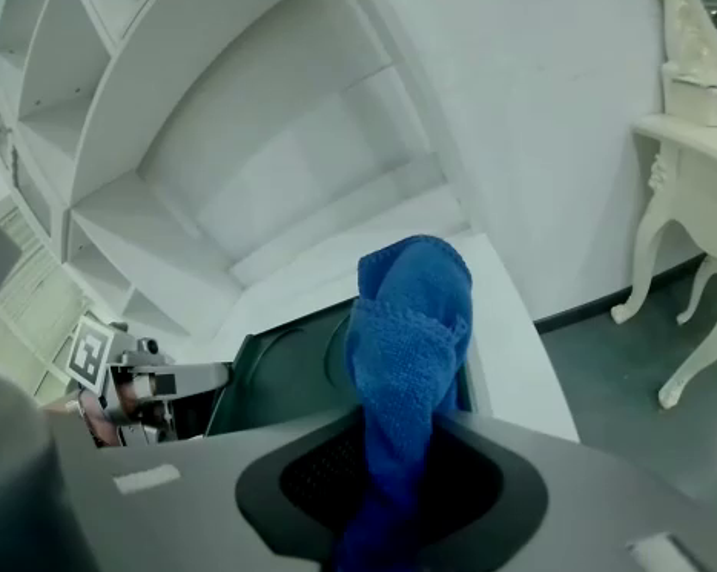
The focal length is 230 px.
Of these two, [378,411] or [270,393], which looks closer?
[378,411]

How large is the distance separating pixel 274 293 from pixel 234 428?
389 mm

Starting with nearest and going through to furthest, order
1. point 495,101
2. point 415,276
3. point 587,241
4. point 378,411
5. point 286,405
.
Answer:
point 378,411, point 415,276, point 286,405, point 495,101, point 587,241

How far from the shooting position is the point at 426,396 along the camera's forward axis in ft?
0.26

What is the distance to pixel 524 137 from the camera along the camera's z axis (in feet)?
1.25

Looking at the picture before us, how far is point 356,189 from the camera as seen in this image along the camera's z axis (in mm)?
509

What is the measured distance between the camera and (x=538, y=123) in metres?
0.35

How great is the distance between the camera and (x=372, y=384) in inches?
3.30

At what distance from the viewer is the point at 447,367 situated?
0.292ft

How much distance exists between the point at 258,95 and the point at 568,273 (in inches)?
39.26

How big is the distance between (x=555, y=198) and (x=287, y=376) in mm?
685

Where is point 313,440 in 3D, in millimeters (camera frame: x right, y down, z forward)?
(-17, 52, 71)

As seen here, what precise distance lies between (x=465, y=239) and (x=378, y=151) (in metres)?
0.30

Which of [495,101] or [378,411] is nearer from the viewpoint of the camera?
[378,411]

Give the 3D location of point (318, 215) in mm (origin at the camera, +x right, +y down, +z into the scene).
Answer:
(-99, -170, 558)

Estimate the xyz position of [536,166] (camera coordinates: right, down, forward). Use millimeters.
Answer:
(405, -292, 411)

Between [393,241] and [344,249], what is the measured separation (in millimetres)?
128

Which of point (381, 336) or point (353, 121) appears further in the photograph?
point (353, 121)

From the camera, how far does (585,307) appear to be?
2.098 ft

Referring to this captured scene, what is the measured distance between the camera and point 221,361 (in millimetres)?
492

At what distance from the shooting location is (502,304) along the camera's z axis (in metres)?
0.20

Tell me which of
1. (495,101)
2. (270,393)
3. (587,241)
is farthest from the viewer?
(587,241)

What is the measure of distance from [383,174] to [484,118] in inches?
9.89
